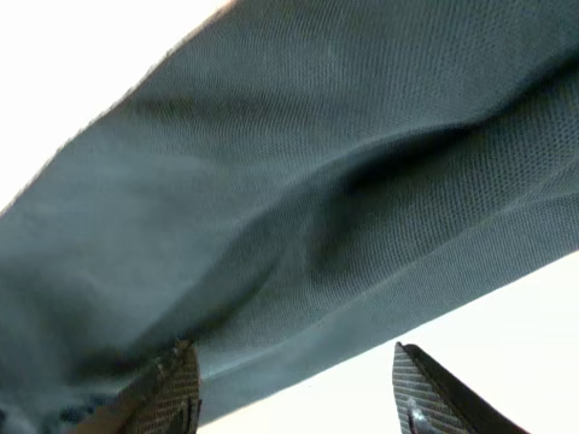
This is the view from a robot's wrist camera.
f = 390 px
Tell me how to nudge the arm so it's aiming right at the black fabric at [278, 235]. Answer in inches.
0.4 to the left and 0.2 up

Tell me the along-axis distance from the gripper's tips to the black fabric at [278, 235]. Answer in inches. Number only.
2.2

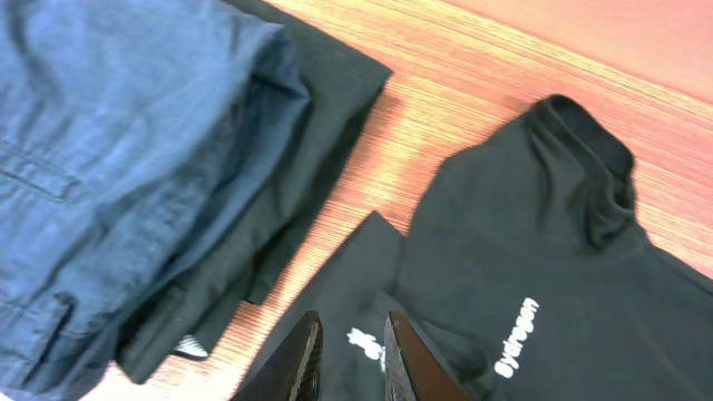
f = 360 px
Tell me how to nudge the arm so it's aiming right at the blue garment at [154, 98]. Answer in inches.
4.1 to the left and 1.5 up

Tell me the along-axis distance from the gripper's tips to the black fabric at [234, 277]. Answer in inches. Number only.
4.2

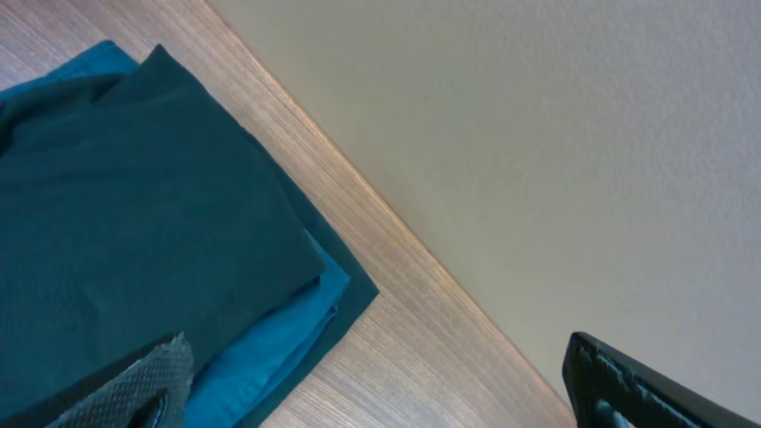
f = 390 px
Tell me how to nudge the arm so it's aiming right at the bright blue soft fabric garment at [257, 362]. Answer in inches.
3.4 to the left and 5.5 down

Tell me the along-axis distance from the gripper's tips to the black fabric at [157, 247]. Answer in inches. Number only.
4.6

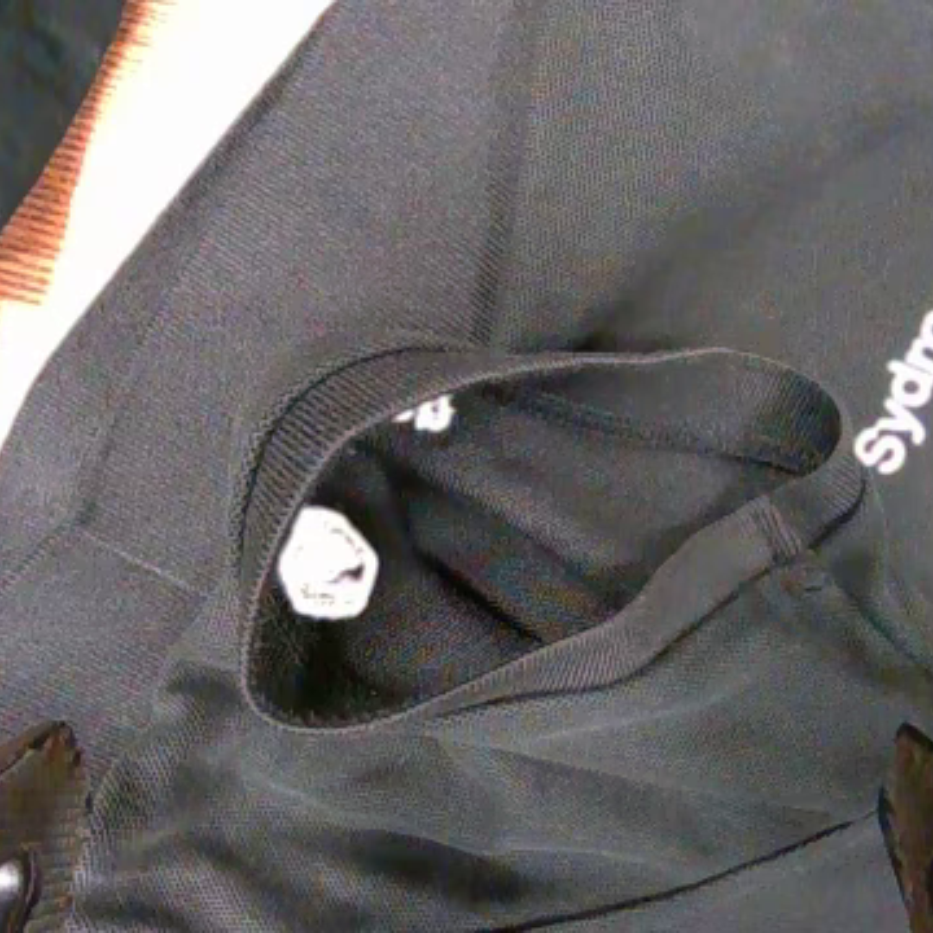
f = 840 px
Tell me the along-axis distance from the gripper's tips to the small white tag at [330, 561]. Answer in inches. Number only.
1.8

